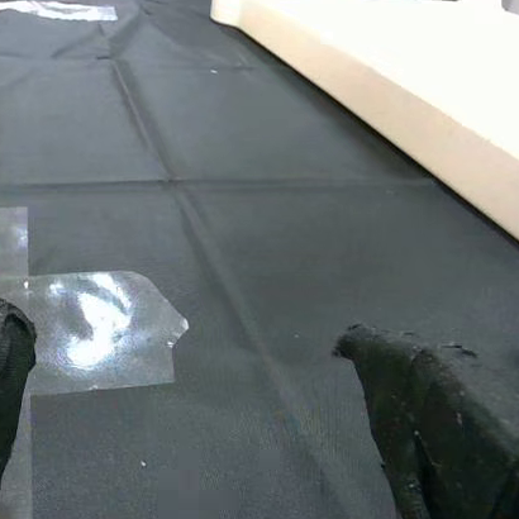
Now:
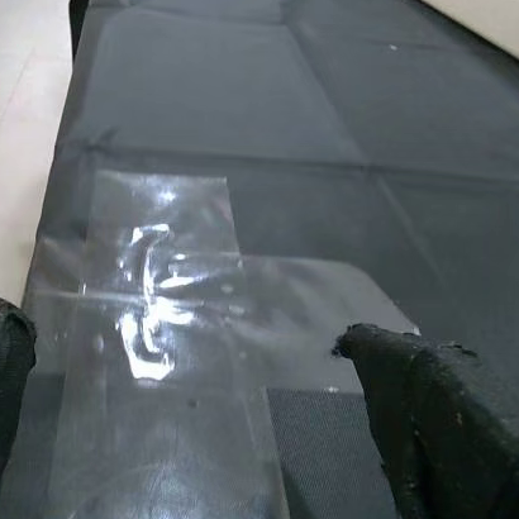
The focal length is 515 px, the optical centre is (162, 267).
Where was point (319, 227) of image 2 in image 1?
[111, 241]
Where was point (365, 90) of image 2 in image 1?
[178, 112]
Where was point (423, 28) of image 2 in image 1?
[242, 52]
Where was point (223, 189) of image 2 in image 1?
[23, 216]
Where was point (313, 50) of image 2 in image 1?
[136, 79]
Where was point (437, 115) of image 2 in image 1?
[241, 129]
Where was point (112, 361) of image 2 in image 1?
out of view
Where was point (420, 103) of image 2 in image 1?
[228, 119]
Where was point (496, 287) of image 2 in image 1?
[267, 276]
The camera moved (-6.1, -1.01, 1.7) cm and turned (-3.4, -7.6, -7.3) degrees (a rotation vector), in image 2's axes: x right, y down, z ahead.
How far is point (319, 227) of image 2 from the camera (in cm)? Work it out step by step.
Same point in image 1: (111, 241)
Lens distortion: small
Without the rotation = (111, 241) rotated by (3.4, 7.6, 7.3) degrees = (185, 208)
Shift in x = 185 - 319 = -134 px
Pixels from centre = 185 - 162 = 23 px
Depth = (focal length * move right - pixels from centre * move ahead) / shift = (515 * (-6.1) - 23 * 1.7) / (-134) = (-3141.5 - 39.1) / (-134) = -3180.6 / (-134) = 23.7 cm
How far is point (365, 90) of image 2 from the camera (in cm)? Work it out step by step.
Same point in image 1: (178, 112)
Lens distortion: small
Without the rotation = (178, 112) rotated by (3.4, 7.6, 7.3) degrees = (270, 83)
Shift in x = 270 - 365 = -95 px
Pixels from centre = 270 - 162 = 108 px
Depth = (focal length * move right - pixels from centre * move ahead) / shift = (515 * (-6.1) - 108 * 1.7) / (-95) = (-3141.5 - 183.6) / (-95) = -3325.1 / (-95) = 35.0 cm
